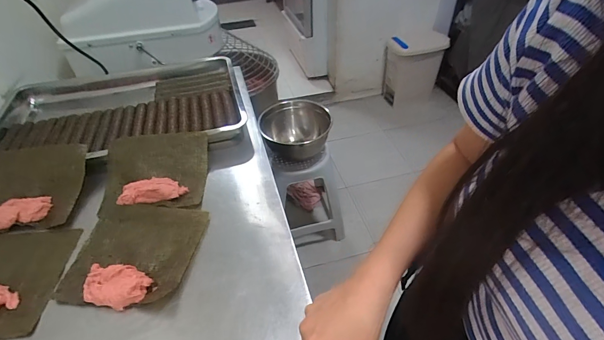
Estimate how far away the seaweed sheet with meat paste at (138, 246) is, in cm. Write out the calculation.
Endpoints: (55, 299), (208, 213)
Actual span ≈ 29.5 cm
Span in pixels = √((208 − 55)² + (299 − 213)²) = 176 px
Focal length ≈ 330 px
Distance from the camera = focal length × actual span / span in pixels = 330 × 29.5 / 176 = 55.3 cm
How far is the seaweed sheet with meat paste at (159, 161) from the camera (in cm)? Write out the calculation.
Endpoints: (107, 175), (207, 175)
Actual span ≈ 20.5 cm
Span in pixels = 207 − 107 = 100 px
Distance from the camera = focal length × actual span / span in pixels = 330 × 20.5 / 100 = 67.7 cm
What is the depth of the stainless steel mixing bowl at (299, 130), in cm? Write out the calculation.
Endpoints: (257, 124), (332, 124)
Actual span ≈ 28.9 cm
Span in pixels = 332 − 257 = 75 px
Distance from the camera = focal length × actual span / span in pixels = 330 × 28.9 / 75 = 127.2 cm
